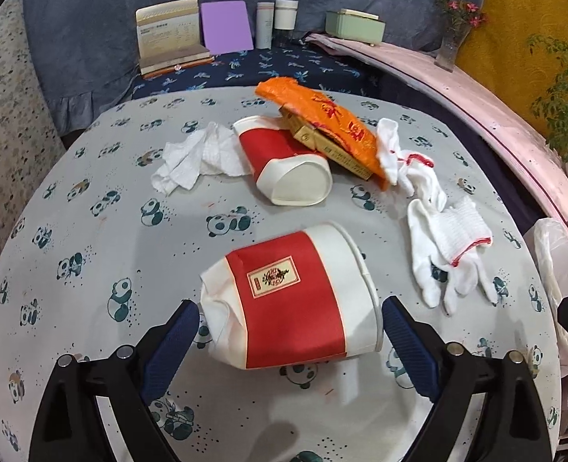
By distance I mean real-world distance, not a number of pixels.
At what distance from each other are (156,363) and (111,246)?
0.146 meters

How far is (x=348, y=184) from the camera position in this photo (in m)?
0.223

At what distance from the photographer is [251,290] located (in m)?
0.112

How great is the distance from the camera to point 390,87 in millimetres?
631

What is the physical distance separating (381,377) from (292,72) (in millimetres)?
633

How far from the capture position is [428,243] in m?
0.169

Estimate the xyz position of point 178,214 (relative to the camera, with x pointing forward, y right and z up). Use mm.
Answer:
(191, -88, 14)

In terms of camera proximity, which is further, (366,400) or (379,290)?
(379,290)

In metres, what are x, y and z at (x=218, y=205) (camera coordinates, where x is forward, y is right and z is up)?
(0.198, -0.055, 0.021)

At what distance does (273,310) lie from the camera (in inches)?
4.19

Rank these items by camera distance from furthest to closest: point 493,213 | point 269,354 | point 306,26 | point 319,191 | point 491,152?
point 306,26 > point 491,152 > point 493,213 > point 319,191 > point 269,354

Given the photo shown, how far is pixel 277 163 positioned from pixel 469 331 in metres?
0.198

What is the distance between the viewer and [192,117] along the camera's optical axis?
298 mm

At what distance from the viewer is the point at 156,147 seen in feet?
0.828

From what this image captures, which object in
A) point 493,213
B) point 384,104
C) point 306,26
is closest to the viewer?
point 493,213

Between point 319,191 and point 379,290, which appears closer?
point 379,290

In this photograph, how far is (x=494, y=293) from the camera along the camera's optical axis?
152 mm

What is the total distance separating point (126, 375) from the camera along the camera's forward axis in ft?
0.178

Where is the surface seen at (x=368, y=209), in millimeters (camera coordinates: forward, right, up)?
(205, 74, 19)

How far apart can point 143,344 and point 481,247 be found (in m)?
0.274

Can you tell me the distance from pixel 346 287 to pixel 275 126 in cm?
15.9

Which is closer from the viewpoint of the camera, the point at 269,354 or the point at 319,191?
the point at 269,354

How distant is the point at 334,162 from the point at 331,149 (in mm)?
55
